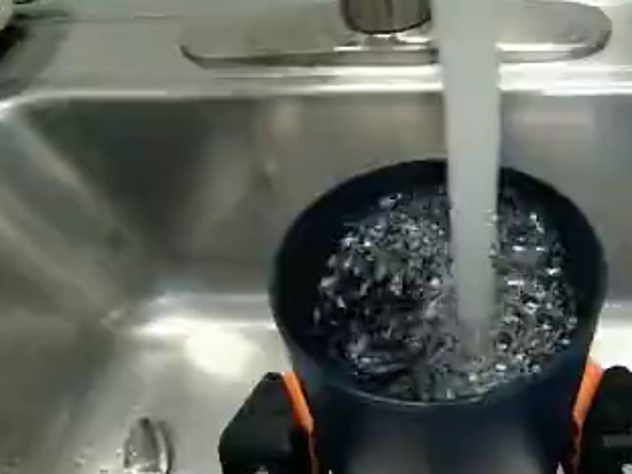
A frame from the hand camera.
I need to know which of the spot at (35, 295) and the spot at (624, 94) is farther from the camera.
=> spot at (35, 295)
I need to know which of the spot at (535, 145) and the spot at (470, 200) is farther from the camera.
=> spot at (535, 145)
I need to know which of the spot at (628, 47) and the spot at (230, 285) is farther from the camera.
=> spot at (230, 285)
camera to the spot at (92, 267) distance pls
Give it in m. Roughly is fine. Just the number.
=> 0.43
How much is the distance from the spot at (92, 267) to the spot at (230, 285)? Give it in m. Roughly is fine. Just the number.
=> 0.10
Judging from the image, how far is the spot at (535, 145) from the spot at (470, 200)? Give it in m. Roughly is fine. Just the number.
=> 0.22
